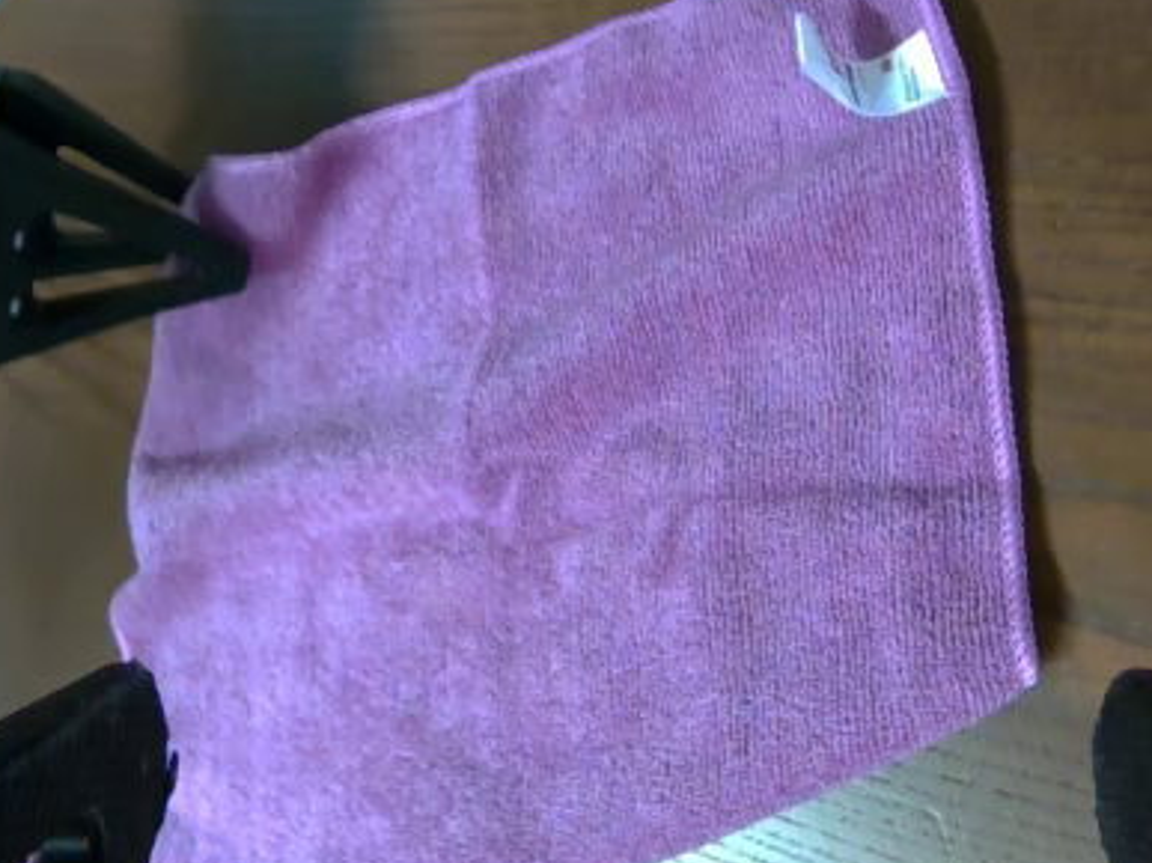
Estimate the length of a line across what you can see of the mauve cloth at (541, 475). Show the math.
Actual size ≈ 22.9 cm
Opposite edges: (399, 107), (685, 848)
Apparent size = √((685 − 399)² + (848 − 107)²) = 794 px
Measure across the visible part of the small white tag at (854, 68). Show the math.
Actual size ≈ 3.4 cm
Opposite edges: (799, 61), (941, 79)
Apparent size = √((941 − 799)² + (79 − 61)²) = 143 px
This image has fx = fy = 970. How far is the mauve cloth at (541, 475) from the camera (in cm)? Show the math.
Depth = focal length × actual size / apparent size = 970 × 22.9 / 794 = 28.0 cm
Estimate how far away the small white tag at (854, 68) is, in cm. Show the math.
Depth = focal length × actual size / apparent size = 970 × 3.4 / 143 = 23.1 cm
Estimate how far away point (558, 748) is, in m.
0.255
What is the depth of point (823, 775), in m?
0.223
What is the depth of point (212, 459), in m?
0.324
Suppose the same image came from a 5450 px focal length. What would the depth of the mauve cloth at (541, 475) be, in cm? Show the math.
Depth = focal length × actual size / apparent size = 5450 × 22.9 / 794 = 157.2 cm
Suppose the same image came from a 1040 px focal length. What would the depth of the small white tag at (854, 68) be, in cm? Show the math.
Depth = focal length × actual size / apparent size = 1040 × 3.4 / 143 = 24.7 cm
